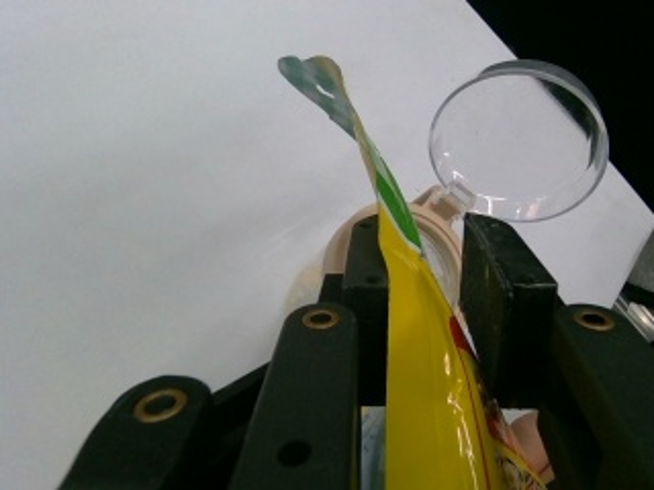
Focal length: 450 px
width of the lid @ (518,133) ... 78 mm
